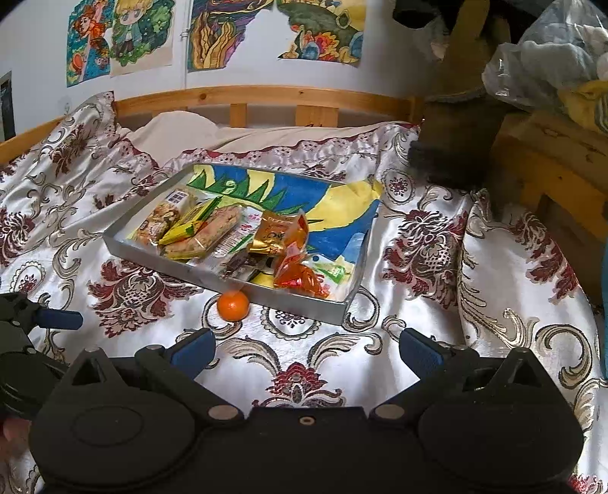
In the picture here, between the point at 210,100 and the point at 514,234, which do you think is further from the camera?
the point at 210,100

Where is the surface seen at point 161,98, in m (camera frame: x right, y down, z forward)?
(-0.447, -0.502, 0.679)

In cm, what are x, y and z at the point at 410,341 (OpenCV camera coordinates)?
(4.4, 3.4, 11.4)

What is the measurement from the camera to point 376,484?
0.119 feet

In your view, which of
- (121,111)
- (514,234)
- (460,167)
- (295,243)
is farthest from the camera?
(121,111)

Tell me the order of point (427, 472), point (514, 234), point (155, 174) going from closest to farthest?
point (427, 472) → point (514, 234) → point (155, 174)

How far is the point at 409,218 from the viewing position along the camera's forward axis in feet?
1.363

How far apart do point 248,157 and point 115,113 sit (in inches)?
19.93

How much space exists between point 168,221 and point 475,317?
0.383 m

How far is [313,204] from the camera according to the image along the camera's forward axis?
459 millimetres

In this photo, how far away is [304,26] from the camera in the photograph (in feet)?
2.017

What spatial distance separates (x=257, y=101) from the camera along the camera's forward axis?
2.308 ft

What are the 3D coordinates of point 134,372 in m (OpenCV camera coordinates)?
(-0.055, 0.035, 0.073)

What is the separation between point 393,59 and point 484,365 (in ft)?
2.922

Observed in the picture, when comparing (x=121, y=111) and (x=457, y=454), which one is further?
(x=121, y=111)

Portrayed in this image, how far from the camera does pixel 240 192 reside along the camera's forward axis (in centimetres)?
47.9

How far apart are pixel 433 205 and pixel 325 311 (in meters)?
0.272

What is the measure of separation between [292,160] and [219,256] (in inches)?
14.40

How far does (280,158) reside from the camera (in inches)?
24.53

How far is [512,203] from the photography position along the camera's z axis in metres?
0.351

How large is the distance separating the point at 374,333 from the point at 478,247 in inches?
6.17

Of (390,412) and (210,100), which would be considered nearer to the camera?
(390,412)

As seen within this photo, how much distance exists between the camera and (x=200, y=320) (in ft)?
0.922
